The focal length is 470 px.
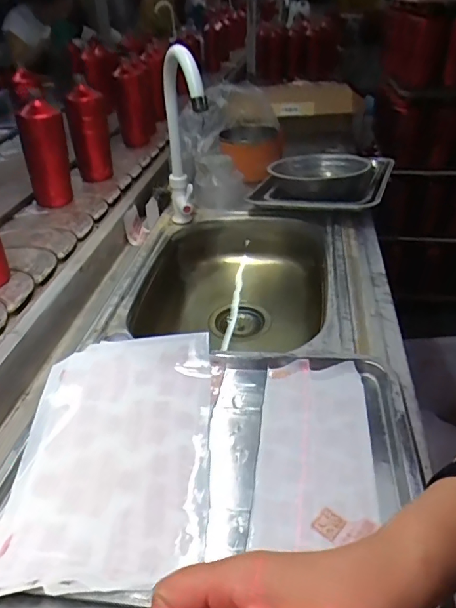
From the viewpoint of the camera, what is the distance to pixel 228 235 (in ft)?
3.130

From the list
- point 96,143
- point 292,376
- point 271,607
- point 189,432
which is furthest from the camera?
point 96,143

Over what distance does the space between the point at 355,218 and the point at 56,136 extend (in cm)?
57.9

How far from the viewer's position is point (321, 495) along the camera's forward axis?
41.6 centimetres

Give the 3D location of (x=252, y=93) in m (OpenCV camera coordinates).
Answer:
(0.060, -0.506, 1.130)

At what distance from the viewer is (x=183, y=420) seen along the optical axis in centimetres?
50.5

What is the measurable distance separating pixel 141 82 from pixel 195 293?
2.158ft

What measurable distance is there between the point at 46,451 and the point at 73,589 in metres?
0.158

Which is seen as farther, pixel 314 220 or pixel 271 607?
pixel 314 220

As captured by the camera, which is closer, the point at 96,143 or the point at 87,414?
the point at 87,414

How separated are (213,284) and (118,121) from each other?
0.686 meters

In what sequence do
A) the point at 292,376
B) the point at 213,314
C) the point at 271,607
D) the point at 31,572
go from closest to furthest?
the point at 271,607 < the point at 31,572 < the point at 292,376 < the point at 213,314

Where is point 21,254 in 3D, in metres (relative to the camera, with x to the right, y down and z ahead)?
(-0.340, -0.082, 0.773)

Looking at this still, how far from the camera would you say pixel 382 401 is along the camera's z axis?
1.645 ft

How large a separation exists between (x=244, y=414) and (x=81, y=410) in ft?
0.595

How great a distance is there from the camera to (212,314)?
0.807 meters

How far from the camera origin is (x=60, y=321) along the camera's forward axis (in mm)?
679

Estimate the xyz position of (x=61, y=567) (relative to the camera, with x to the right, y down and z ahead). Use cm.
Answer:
(-13.2, 20.8, 36.7)

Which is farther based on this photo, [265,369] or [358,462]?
[265,369]

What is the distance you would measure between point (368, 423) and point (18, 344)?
430mm

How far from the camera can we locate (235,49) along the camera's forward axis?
226.0 centimetres

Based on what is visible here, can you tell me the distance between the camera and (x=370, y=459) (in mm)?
445

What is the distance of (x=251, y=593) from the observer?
0.723ft
